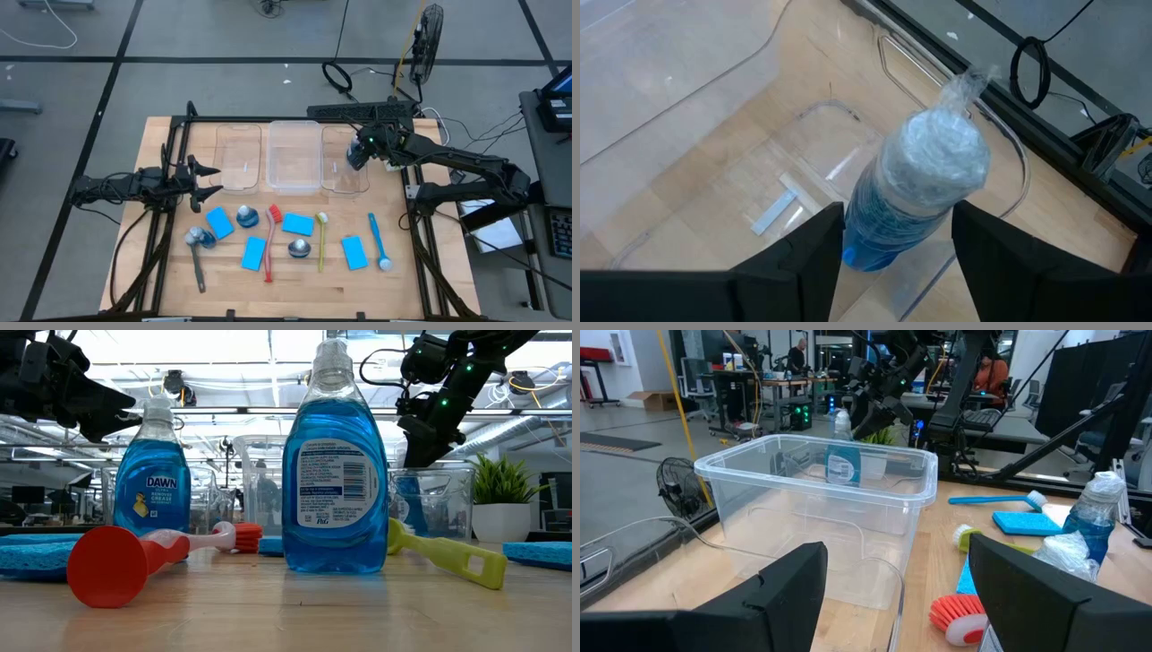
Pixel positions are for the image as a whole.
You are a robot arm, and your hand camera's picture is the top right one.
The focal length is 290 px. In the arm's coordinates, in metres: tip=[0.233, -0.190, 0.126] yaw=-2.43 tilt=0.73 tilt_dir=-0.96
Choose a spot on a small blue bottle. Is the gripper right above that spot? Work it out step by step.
Small blue bottle: pixel (924, 179)
Spot straight below the gripper: (895, 211)
Error right in the image ~ 0.003 m
Error up in the image ~ 0.004 m
Image right, in the arm's axes = (cos(yaw), sin(yaw)) = (cos(-2.43), sin(-2.43)) = (-0.757, -0.653)
Image up, in the arm's axes = (-sin(yaw), cos(yaw)) = (0.653, -0.757)
Move = error right * image right + error up * image up = 0.003 * (-0.757, -0.653) + 0.004 * (0.653, -0.757) = (0.000, -0.005) m
Target = tip + move = (0.233, -0.190) + (0.000, -0.005) = (0.233, -0.195) m
Distance to move = sqrt(0.000**2 + (-0.005)**2) = 0.005 m
Lined up (within 0.02 m)? 0.005 < 0.02, so yes
